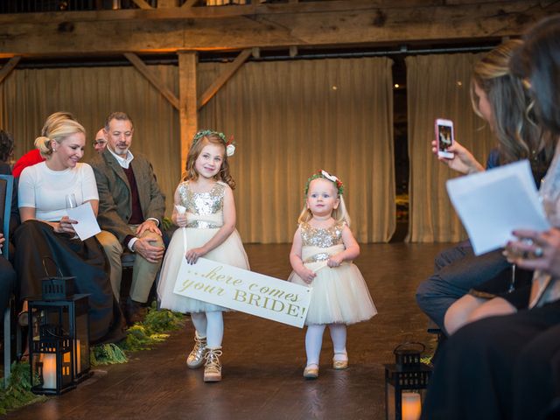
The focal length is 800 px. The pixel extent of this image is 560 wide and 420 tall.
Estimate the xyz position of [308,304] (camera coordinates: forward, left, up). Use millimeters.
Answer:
(3703, -132, -435)

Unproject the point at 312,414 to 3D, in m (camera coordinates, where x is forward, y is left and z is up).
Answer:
(3.10, -0.13, -0.79)

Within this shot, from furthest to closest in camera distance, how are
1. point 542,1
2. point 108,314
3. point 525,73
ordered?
point 542,1 → point 108,314 → point 525,73

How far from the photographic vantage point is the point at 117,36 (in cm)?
1061

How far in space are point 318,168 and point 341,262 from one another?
8.32m

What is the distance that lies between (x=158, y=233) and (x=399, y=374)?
9.00 ft

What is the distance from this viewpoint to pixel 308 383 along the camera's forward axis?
11.8 feet

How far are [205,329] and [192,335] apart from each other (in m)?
0.85

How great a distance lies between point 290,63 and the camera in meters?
12.1

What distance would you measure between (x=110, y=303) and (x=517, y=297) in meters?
2.57

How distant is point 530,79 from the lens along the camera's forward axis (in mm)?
2008

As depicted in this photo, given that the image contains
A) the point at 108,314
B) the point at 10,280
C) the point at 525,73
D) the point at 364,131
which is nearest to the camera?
the point at 525,73

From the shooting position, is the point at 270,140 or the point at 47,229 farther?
the point at 270,140

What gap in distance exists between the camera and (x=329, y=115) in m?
12.1

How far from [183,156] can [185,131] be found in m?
0.41

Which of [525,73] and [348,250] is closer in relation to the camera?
[525,73]

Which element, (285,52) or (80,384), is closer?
(80,384)

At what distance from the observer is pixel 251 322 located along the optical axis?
17.7 ft

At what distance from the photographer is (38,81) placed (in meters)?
12.6

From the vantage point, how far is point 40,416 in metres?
3.12

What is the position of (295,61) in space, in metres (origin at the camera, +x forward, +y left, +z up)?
(12.09, -0.23, 2.24)

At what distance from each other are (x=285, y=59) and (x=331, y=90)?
0.84 m

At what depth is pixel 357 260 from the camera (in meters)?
9.17
